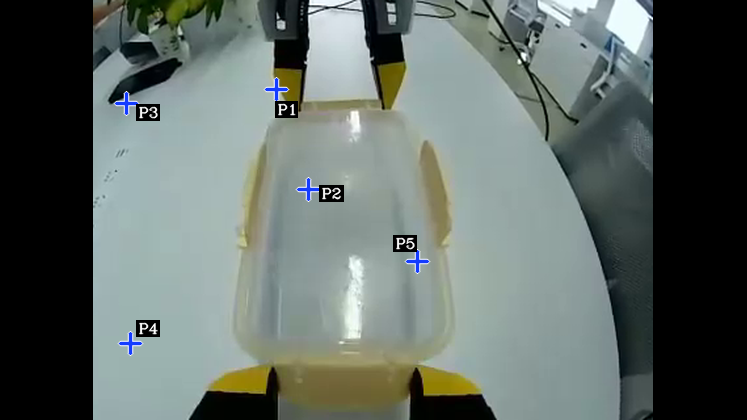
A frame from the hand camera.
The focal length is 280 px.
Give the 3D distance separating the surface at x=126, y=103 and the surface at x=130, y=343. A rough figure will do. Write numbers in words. Forty-five centimetres
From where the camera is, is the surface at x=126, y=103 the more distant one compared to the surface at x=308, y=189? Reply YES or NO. YES
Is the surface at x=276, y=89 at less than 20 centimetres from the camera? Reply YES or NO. NO
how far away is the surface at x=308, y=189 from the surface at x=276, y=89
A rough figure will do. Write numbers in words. Twenty-one centimetres
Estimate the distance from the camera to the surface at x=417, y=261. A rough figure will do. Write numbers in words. Nineteen centimetres
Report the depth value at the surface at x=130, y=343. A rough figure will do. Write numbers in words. Fourteen centimetres
